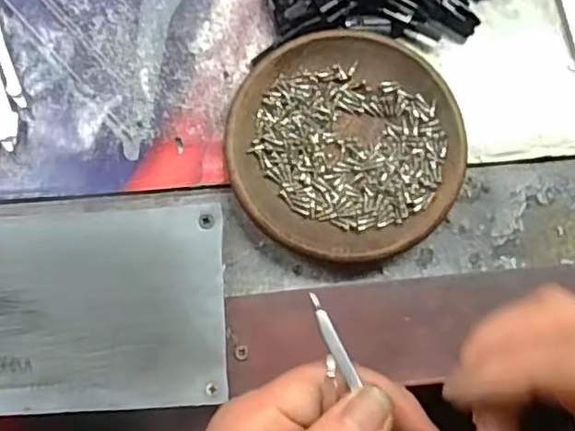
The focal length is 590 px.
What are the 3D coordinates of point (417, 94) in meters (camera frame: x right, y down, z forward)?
(0.066, -0.062, 0.304)

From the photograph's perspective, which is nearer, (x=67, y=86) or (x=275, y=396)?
(x=275, y=396)

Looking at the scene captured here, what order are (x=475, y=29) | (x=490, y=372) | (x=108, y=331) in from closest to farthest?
(x=490, y=372), (x=108, y=331), (x=475, y=29)

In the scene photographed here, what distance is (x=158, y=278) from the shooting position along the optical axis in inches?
11.27

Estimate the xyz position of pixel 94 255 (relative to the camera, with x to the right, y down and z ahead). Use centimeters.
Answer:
(-9.5, 2.0, 28.5)

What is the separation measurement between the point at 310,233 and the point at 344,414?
102 millimetres

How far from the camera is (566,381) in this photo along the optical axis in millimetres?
182

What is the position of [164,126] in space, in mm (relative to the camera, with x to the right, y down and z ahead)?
(-64, -47, 303)

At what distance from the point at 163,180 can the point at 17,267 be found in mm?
84

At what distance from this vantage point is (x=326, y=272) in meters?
0.301

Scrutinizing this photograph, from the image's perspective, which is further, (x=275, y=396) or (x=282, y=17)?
(x=282, y=17)

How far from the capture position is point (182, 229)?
29.1 cm

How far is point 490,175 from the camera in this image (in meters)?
0.313

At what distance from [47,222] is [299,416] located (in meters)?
0.157

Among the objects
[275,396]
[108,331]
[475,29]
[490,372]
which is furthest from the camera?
[475,29]

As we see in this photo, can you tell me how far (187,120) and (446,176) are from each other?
133 millimetres

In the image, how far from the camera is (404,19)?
309 millimetres

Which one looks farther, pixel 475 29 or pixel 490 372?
pixel 475 29

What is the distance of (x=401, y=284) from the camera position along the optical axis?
0.990ft

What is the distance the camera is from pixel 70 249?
285 millimetres

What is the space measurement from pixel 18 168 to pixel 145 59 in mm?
87

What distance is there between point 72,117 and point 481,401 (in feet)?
0.761

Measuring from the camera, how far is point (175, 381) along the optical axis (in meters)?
0.281
